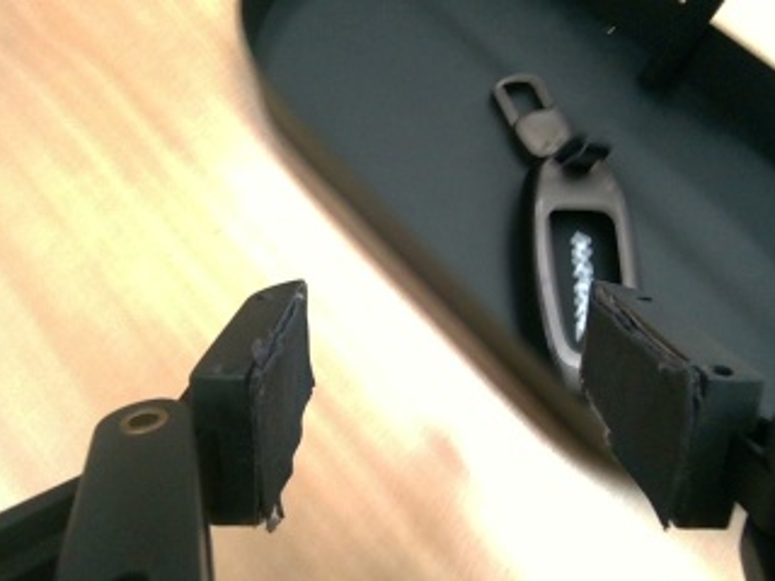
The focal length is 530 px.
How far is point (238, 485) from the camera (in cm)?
7.2
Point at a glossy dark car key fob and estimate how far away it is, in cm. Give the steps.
Pixel: (584, 252)
Opposite edges: (533, 236), (628, 216)
Apparent size = √((628 - 533)² + (236 - 216)²) = 97 px
Actual size ≈ 3.5 cm
Depth = focal length · actual size / apparent size = 530 · 3.5 / 97 = 19.1 cm
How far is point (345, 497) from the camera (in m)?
0.164
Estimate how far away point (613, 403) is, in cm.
8.9
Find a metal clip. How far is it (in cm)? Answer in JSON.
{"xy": [538, 127], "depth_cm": 21.1}
